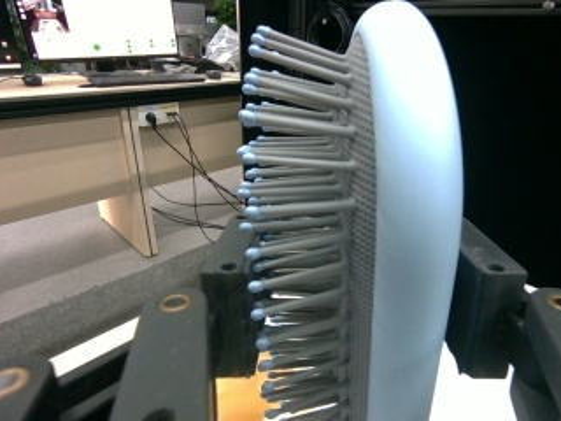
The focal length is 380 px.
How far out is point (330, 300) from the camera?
0.082 metres

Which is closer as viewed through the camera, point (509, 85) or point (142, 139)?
point (509, 85)

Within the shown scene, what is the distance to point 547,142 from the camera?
934mm

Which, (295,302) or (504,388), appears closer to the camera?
(295,302)

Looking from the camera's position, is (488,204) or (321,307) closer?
(321,307)

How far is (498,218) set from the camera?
1071 millimetres

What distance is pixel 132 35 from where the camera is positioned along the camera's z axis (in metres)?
1.772

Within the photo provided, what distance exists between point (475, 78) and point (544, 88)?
175 mm

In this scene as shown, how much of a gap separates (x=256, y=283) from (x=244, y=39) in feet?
4.626

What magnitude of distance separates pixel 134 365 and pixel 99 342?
434 millimetres

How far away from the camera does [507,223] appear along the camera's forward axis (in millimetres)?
1058

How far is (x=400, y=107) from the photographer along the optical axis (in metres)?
0.064

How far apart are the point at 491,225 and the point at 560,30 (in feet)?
1.760

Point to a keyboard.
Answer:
[139, 78]

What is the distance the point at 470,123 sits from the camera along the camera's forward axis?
105.6 cm

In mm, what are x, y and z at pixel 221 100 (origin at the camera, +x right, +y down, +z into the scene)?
(-268, -508, 1794)

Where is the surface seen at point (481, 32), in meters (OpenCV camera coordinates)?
(0.542, -0.481, 0.979)

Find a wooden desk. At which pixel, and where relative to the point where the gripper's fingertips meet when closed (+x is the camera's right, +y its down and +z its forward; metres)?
(48, 176), offset (-0.854, -0.131, 1.332)

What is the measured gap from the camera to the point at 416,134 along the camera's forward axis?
0.063 meters
